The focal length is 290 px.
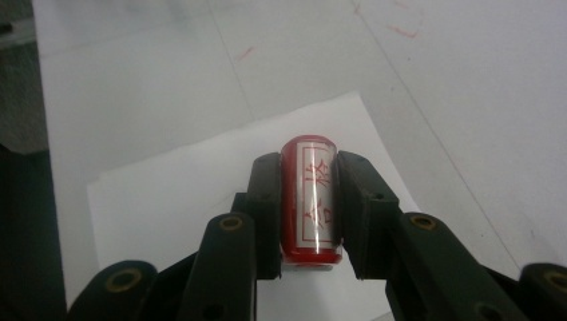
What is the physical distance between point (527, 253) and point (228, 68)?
0.184 m

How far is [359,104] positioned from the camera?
16.5 cm

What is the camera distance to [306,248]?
8.8cm

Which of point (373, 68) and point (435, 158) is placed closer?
point (435, 158)

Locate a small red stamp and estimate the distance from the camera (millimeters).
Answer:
[310, 201], 93 millimeters

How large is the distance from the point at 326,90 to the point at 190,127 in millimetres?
80

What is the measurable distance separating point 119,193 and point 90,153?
0.097ft

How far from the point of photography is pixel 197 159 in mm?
150

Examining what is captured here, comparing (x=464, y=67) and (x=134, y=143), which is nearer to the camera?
(x=134, y=143)

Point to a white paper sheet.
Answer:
[181, 194]

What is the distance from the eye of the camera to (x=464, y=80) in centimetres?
17.5

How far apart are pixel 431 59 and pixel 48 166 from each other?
337 millimetres

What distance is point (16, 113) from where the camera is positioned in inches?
33.26

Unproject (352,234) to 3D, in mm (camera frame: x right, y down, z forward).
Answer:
(20, 21, 83)

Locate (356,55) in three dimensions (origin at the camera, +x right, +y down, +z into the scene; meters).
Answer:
(0.046, -0.065, 0.180)

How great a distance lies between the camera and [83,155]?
0.151m

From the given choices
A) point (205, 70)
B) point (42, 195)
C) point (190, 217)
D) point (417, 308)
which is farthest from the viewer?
point (42, 195)

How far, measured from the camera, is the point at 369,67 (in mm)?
177

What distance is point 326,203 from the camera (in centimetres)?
9.3
